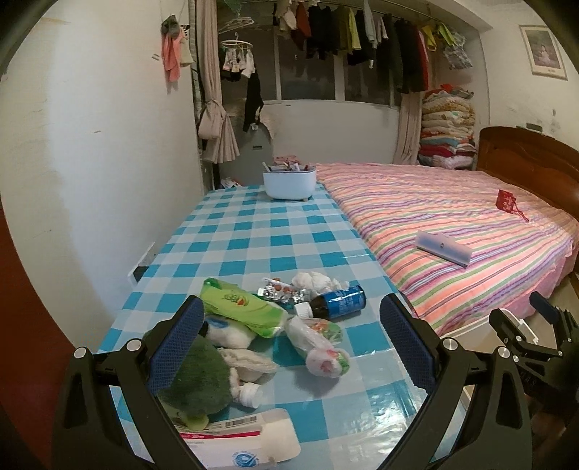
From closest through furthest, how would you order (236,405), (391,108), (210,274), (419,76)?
(236,405)
(210,274)
(419,76)
(391,108)

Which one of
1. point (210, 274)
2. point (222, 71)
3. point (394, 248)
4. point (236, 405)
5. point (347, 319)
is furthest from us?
point (222, 71)

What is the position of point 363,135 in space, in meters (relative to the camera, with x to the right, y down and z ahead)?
(0.947, -1.337, 2.584)

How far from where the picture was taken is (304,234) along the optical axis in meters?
0.609

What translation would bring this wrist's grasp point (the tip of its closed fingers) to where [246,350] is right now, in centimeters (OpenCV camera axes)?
(-5.5, 10.5, 11.7)

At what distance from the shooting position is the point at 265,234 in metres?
0.617

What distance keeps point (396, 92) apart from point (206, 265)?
3.157 m

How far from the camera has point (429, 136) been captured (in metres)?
2.172

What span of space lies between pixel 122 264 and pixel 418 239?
89.8 cm

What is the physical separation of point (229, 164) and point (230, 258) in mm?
1789

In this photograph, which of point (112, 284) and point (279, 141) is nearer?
point (112, 284)

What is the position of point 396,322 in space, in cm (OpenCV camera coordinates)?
(4.9, 3.9, 9.0)

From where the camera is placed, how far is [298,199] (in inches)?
33.96

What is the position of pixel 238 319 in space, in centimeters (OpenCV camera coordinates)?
(-6.7, 10.5, 26.6)

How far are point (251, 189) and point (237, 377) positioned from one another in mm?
935

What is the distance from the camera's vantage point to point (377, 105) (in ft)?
7.871

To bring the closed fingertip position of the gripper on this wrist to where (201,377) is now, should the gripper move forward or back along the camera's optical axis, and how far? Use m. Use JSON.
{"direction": "forward", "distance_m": 0.022}

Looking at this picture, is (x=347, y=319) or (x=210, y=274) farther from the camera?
(x=210, y=274)

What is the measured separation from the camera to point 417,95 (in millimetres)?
2071

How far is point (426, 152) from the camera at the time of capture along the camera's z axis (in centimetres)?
227.6

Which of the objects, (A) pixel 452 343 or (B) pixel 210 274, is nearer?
(A) pixel 452 343

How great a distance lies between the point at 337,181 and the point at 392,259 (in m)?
0.694

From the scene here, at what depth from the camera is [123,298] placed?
58.2cm

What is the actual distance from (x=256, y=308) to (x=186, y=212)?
1.189m

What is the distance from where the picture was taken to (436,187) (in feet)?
3.294

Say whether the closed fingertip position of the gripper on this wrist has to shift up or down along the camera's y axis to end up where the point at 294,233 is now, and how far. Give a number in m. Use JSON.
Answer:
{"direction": "up", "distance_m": 0.047}

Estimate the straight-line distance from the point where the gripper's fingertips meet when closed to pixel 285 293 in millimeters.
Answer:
236
